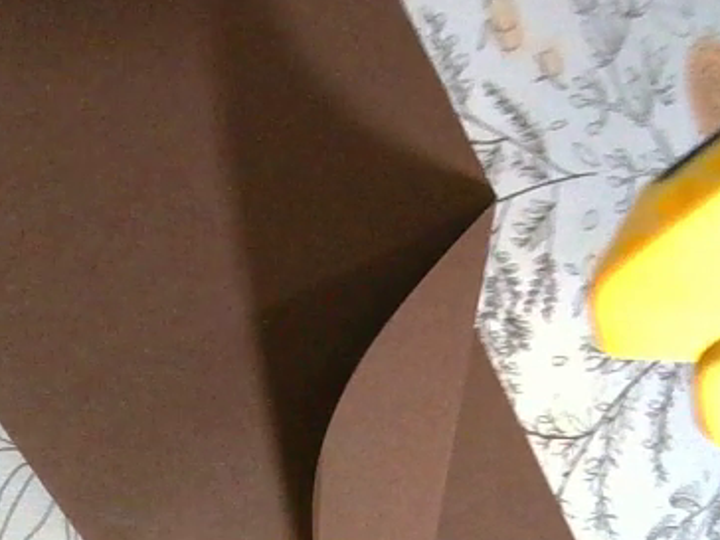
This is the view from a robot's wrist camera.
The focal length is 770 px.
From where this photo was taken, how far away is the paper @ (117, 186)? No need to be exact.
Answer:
5 inches
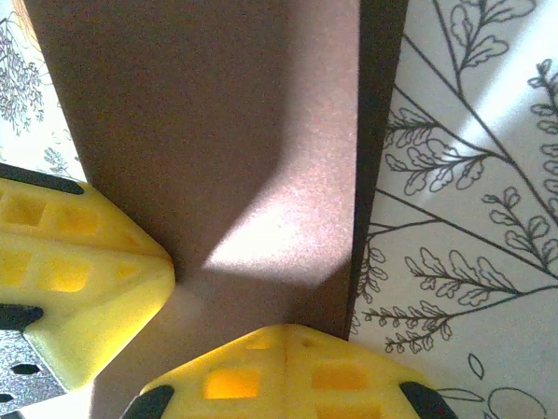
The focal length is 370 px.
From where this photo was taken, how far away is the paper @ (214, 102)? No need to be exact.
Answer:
3 inches
